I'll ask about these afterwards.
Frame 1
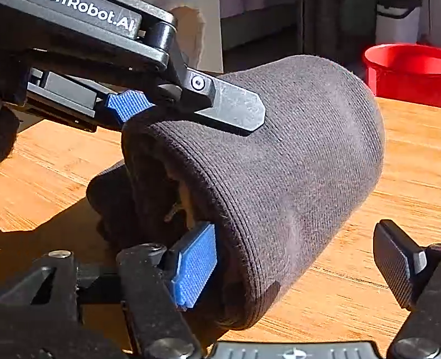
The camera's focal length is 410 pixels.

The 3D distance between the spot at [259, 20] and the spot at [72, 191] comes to 84.7 in.
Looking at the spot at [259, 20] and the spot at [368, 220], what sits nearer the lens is the spot at [368, 220].
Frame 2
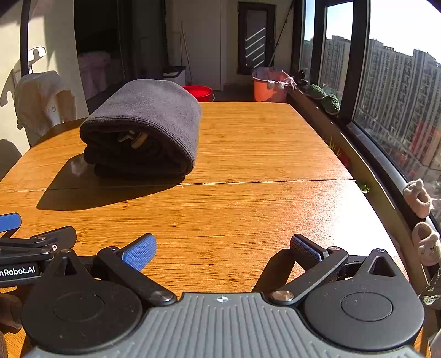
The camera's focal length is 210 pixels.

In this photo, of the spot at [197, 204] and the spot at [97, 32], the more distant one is the spot at [97, 32].
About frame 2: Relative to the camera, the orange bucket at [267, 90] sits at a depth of 69.9 in.
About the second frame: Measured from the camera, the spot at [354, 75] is 36.6 in away.
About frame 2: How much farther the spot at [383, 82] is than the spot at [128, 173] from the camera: 21.6 in.
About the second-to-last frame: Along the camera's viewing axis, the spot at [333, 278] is 9.1 in out.
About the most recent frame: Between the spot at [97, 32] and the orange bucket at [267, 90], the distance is 68.0 in.
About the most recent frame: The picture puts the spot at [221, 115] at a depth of 14.1 in.
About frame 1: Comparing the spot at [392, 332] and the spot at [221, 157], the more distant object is the spot at [392, 332].
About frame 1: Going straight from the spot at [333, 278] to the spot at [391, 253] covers 5.2 in.
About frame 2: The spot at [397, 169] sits 28.0 in from the camera.
